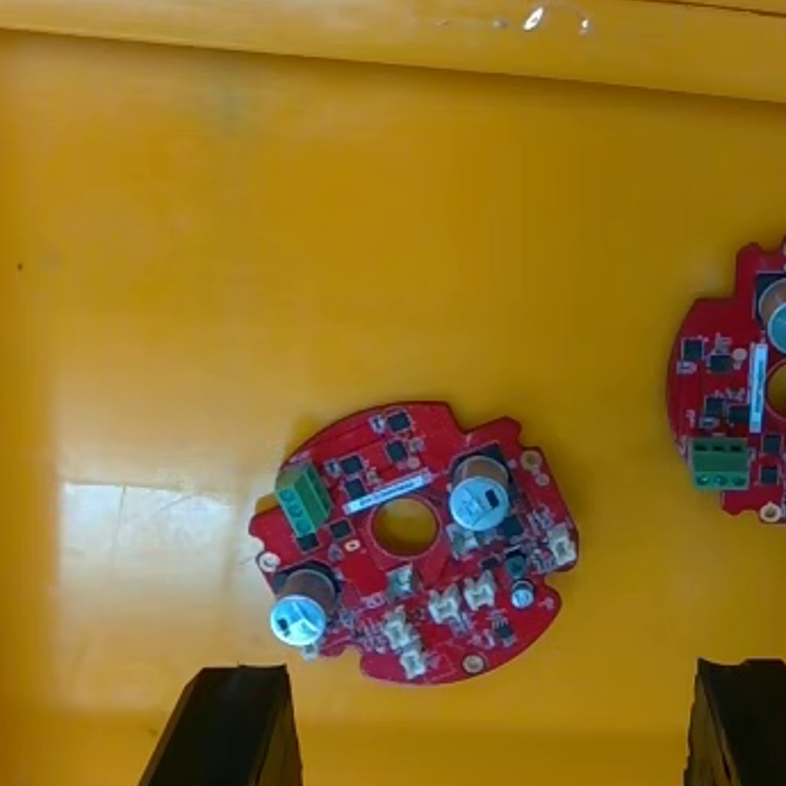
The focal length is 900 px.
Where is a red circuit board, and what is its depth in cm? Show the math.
Pixel: (361, 465)
Endpoints: (333, 584), (552, 482)
Apparent size = sqrt((552 - 333)^2 + (584 - 482)^2) = 242 px
Physical size ≈ 7.2 cm
Depth = focal length * physical size / apparent size = 900 * 7.2 / 242 = 26.8 cm
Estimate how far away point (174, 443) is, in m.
0.255
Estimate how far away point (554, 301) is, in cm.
24.5
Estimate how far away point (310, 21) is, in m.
0.155
